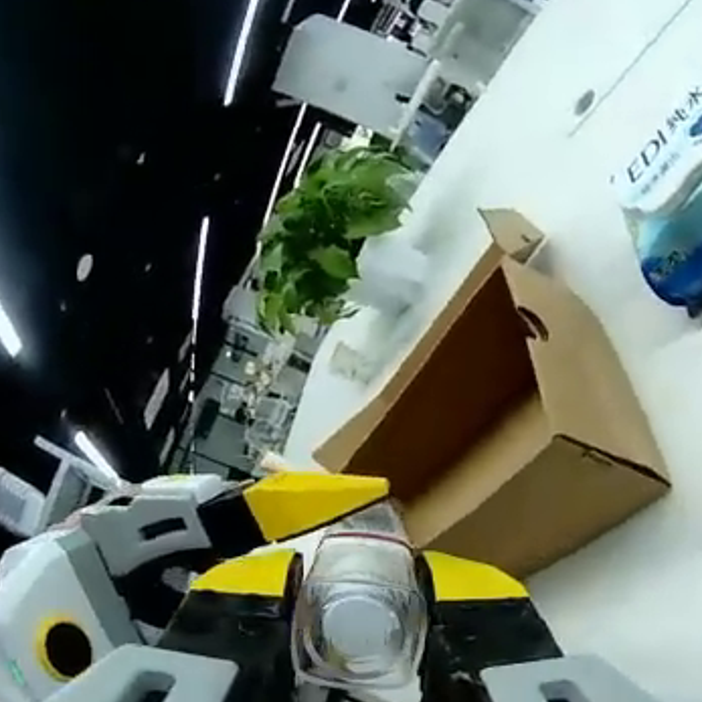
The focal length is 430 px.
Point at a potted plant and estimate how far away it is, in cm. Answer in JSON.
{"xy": [346, 201], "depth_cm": 67.9}
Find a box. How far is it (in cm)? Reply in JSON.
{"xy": [508, 437], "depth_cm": 33.0}
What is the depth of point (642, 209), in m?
0.18
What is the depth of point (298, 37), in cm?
417.4
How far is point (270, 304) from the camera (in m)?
0.76
